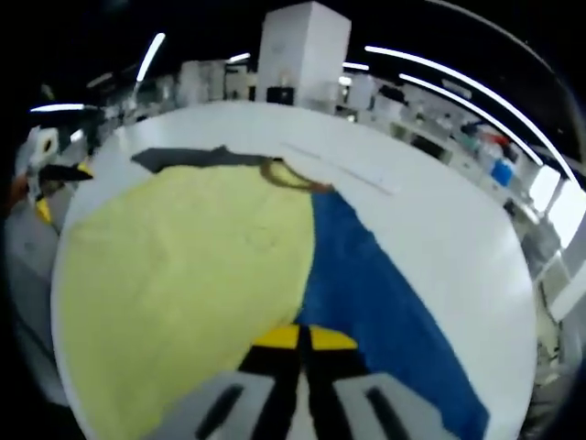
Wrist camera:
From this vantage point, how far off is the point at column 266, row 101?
88.5 inches

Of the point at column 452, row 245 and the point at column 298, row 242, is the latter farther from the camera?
no

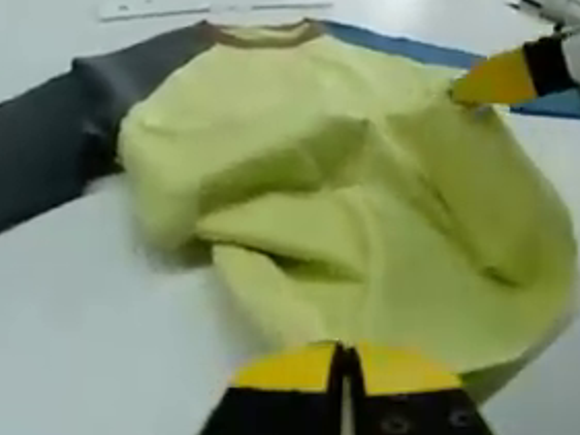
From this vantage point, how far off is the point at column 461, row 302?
7.4 inches

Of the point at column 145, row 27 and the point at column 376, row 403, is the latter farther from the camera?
no

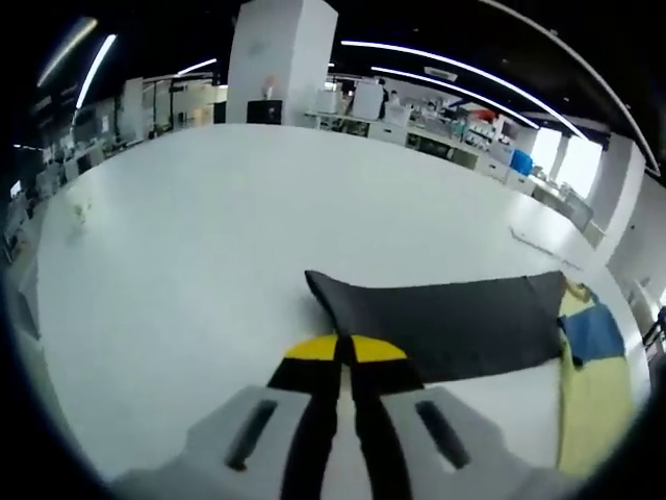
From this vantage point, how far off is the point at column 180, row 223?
9.6 inches

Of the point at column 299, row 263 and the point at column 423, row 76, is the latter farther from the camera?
yes

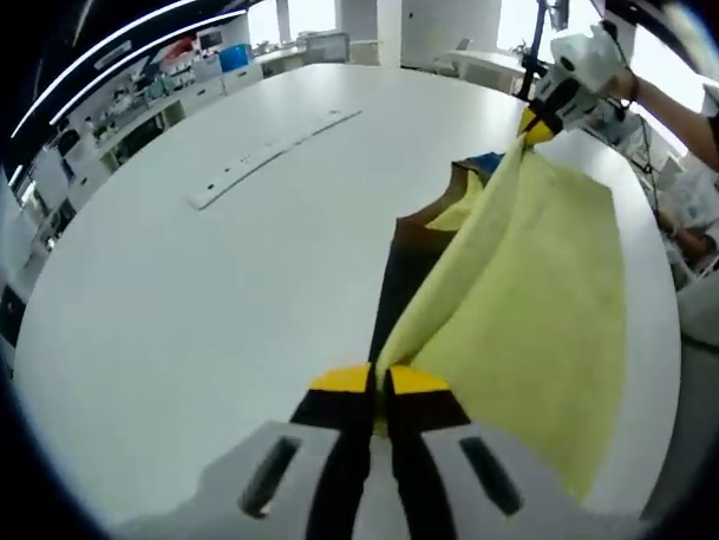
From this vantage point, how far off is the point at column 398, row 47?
119.6 inches

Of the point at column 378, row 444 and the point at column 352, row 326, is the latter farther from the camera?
yes

